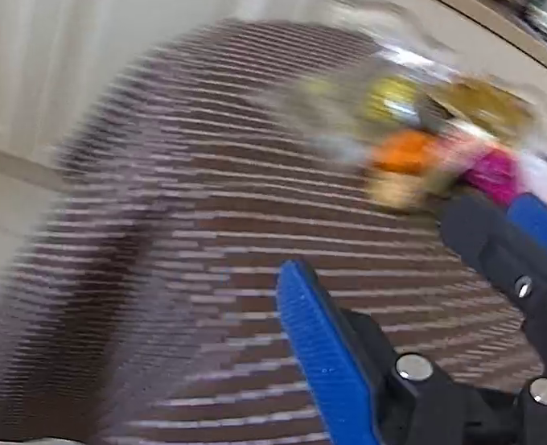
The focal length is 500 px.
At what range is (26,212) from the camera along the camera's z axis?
1.02m

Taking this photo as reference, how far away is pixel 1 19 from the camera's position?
2.510ft

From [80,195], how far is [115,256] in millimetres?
69

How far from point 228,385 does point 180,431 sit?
0.136ft

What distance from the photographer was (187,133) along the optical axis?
0.28m

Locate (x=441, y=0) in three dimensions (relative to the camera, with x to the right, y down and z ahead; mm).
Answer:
(333, -382, 817)

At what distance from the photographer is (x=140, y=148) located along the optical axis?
294mm

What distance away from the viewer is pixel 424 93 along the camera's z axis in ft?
1.36

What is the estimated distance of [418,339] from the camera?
0.809ft

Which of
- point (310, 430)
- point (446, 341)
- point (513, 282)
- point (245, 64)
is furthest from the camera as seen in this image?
point (245, 64)

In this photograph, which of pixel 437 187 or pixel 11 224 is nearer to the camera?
pixel 437 187

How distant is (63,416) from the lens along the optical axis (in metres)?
0.42

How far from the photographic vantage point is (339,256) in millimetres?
262

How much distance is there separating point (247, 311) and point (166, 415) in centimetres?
7.1

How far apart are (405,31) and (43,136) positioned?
771mm

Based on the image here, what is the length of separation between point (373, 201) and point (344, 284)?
83 mm

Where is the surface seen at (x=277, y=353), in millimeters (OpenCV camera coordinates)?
(4, 56, 208)

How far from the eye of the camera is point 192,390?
223 millimetres

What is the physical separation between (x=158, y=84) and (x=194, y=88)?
0.04 metres

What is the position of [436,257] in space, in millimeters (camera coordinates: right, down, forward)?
(105, 25, 305)

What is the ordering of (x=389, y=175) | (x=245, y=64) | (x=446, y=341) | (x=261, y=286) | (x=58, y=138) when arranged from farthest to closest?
(x=58, y=138) → (x=245, y=64) → (x=389, y=175) → (x=446, y=341) → (x=261, y=286)

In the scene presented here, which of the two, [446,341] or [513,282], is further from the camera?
[446,341]

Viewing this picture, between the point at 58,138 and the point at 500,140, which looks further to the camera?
the point at 58,138
